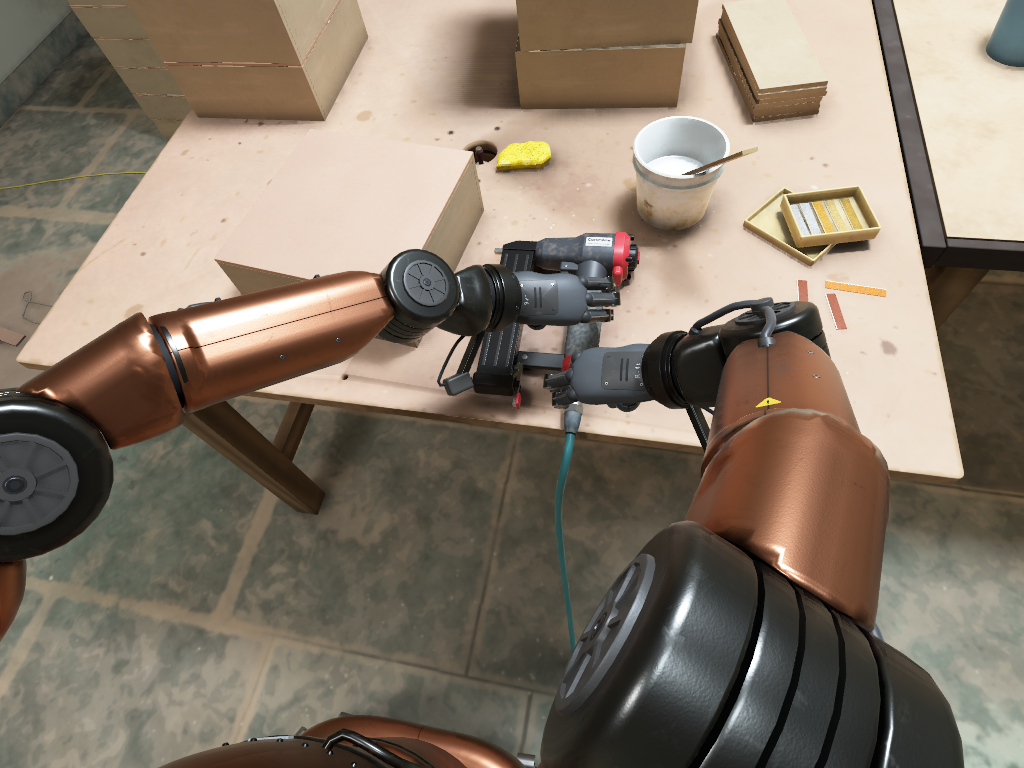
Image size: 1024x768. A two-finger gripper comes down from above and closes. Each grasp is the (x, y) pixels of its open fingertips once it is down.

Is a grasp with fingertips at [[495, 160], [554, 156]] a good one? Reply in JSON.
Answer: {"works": true}

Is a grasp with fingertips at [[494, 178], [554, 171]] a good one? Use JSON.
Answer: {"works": false, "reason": "misses"}

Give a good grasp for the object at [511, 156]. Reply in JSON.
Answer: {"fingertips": [[495, 161], [554, 160]]}

